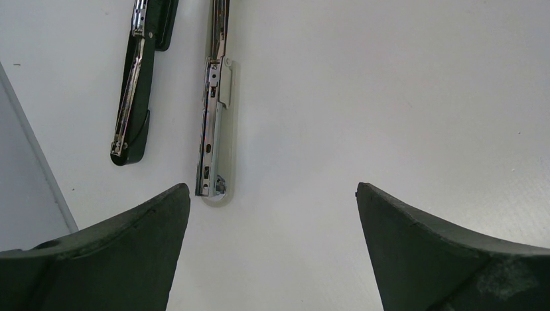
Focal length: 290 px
What is the depth value of the stapler @ column 211, row 128? Round it. Don't use digits.
twenty-eight centimetres
Give me the depth of the point at column 290, row 104. Round it. Don't use digits.
twenty-nine centimetres
How far does the point at column 416, row 257 lie from the point of view of this shot? Round it. Don't use digits.
nine centimetres
How much extra distance from the camera does the point at column 230, row 189 have compared with the point at column 384, row 275? Round it. Don't use digits.
nineteen centimetres
